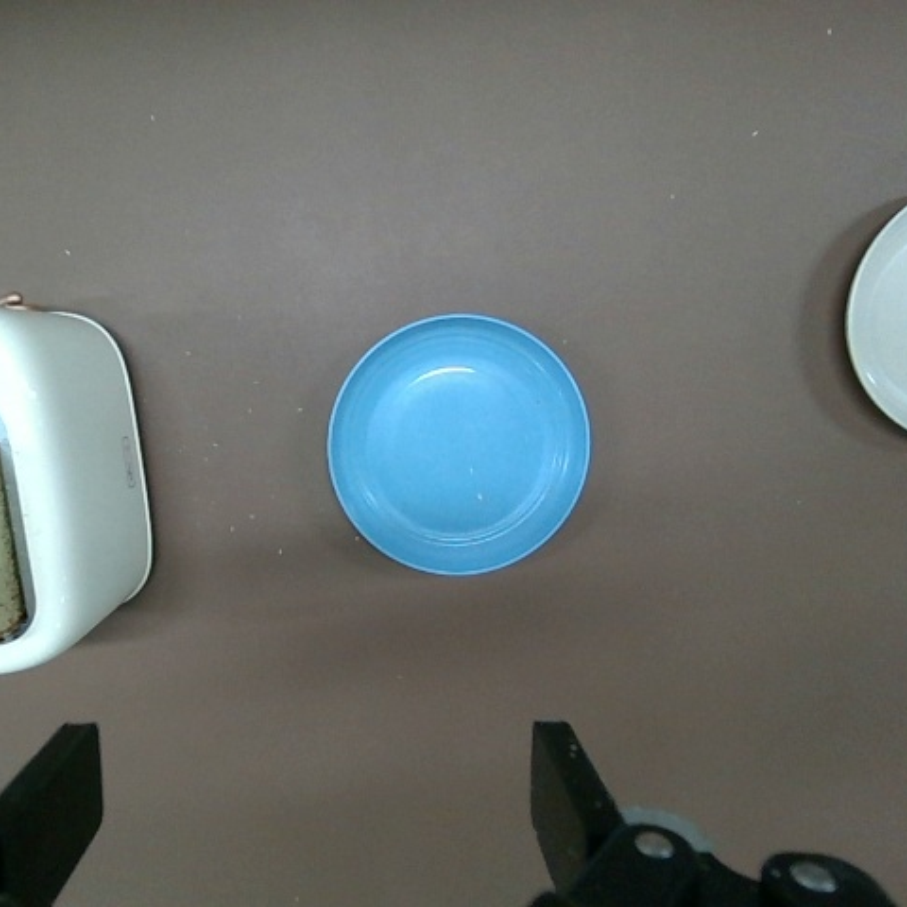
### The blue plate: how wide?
198 millimetres

